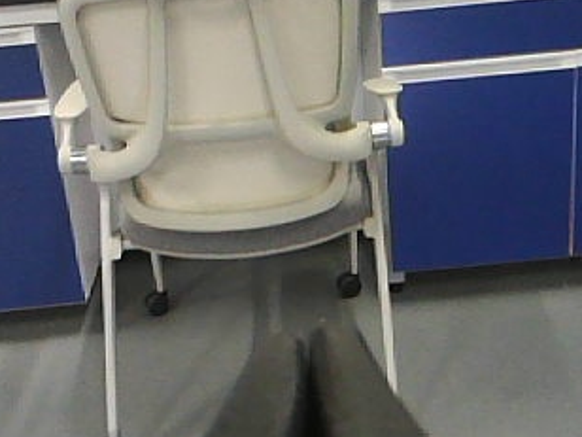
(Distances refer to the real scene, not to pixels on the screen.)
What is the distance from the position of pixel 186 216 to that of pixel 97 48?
304mm

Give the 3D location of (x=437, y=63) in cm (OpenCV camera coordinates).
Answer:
(29.1, -30.8, 182.1)

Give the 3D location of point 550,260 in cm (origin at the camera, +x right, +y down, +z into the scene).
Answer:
(60.0, 9.5, 214.7)

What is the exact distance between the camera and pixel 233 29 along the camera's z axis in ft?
4.303

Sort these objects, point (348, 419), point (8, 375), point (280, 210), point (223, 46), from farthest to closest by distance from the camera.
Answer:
point (8, 375), point (280, 210), point (223, 46), point (348, 419)

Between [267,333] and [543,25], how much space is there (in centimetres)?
85.1

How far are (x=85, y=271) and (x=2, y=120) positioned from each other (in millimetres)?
376

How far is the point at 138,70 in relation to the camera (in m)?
1.362

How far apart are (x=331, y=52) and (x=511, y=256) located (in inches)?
33.40

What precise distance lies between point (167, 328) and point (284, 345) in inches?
77.27

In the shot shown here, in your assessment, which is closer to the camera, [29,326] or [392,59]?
[392,59]

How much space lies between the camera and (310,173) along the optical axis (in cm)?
147.0

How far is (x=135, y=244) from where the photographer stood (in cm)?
156.4

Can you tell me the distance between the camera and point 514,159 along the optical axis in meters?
1.922

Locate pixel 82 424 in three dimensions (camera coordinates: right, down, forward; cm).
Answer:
(-38.8, 38.2, 176.6)

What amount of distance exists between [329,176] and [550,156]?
647 mm

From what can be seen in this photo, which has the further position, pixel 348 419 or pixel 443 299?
pixel 443 299

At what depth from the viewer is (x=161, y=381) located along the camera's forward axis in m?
1.875

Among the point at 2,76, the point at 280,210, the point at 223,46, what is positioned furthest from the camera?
the point at 2,76

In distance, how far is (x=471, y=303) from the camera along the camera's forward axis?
202.9cm

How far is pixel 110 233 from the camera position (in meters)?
1.652

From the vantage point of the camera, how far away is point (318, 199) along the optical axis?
4.899ft

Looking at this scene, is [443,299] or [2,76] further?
[443,299]
